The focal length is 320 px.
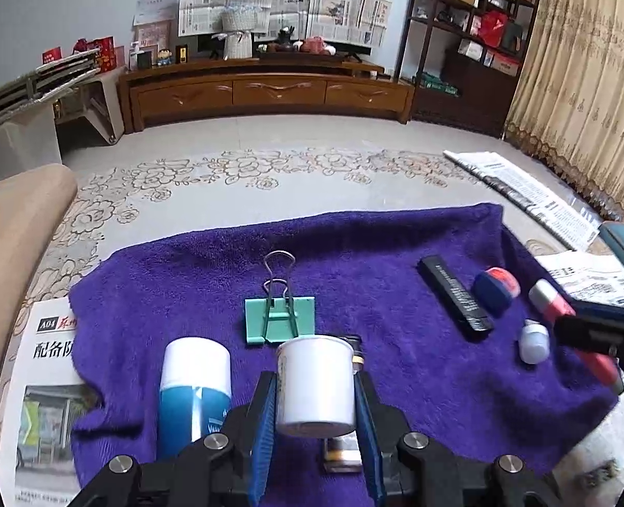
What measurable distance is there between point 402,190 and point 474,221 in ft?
0.354

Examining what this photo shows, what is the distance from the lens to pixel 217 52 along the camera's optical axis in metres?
1.538

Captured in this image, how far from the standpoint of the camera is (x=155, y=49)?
1484mm

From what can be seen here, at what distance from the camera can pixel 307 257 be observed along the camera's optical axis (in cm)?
23.3

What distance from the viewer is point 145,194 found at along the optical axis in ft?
1.016

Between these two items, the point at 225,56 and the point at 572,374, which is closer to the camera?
the point at 572,374

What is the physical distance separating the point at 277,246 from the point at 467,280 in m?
0.157

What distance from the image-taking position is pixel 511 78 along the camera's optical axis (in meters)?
1.961

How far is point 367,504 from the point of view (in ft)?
0.377

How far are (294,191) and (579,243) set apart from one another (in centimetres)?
40.1

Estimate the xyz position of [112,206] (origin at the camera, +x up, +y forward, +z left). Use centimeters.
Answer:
(5.8, 29.1, 21.2)

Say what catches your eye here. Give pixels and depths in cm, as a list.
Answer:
- black stick (456,298): 21.1 cm
- wooden cabinet (267,91): 170.9 cm
- white cylindrical jar (316,386): 9.4 cm
- green binder clip (278,319): 18.0 cm
- blue-and-red tin (495,289): 21.3 cm
- purple towel (371,251): 24.9 cm

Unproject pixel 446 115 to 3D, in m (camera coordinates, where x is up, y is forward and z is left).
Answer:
(1.092, 2.137, -1.013)

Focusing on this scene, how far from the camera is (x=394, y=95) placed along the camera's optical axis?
188.8 centimetres

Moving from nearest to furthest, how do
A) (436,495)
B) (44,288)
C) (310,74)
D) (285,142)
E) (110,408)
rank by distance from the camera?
(436,495), (110,408), (44,288), (285,142), (310,74)

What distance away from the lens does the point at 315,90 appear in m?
1.769

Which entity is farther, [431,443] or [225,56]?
[225,56]

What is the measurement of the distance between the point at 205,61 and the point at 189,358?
6.115 ft
